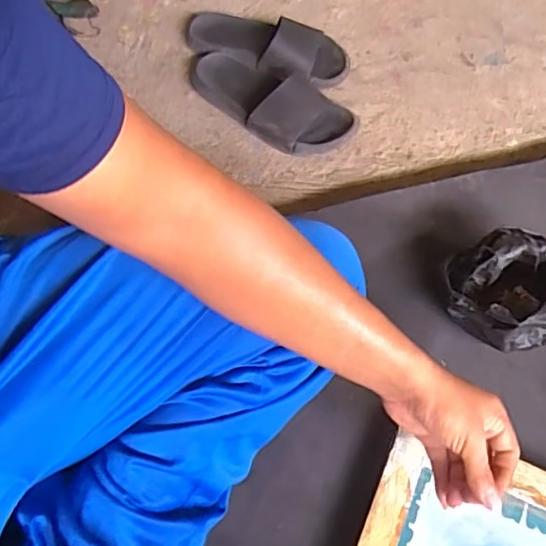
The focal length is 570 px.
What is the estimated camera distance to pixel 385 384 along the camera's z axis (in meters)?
0.500

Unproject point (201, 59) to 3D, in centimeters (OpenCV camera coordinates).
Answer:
(-11.4, -34.1, 89.3)

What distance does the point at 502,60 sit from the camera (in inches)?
36.90

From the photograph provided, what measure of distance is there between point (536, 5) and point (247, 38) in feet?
1.837

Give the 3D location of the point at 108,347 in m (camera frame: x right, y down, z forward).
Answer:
(-0.143, 0.063, 0.527)

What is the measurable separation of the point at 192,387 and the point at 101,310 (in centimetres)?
10.8

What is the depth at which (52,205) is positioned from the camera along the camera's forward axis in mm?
369

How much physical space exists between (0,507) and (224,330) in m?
0.219

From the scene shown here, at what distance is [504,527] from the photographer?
59.9 centimetres

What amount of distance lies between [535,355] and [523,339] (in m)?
0.057

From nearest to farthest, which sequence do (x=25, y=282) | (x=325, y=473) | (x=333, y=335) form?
(x=333, y=335) < (x=25, y=282) < (x=325, y=473)

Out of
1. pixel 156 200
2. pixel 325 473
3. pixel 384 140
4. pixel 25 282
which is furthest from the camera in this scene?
pixel 384 140

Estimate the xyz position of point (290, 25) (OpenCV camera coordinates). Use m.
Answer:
(0.027, -0.404, 0.896)

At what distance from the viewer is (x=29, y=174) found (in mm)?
330

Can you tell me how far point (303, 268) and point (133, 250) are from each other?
13.1 cm

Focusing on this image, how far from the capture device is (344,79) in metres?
0.885

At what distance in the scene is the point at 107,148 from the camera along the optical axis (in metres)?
0.348

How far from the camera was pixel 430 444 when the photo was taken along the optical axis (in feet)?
1.794

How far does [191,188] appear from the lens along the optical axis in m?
0.404

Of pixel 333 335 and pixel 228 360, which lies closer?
pixel 333 335

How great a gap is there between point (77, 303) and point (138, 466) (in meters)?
0.157

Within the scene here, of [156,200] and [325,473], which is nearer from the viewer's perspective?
[156,200]

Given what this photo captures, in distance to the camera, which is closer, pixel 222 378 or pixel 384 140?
pixel 222 378
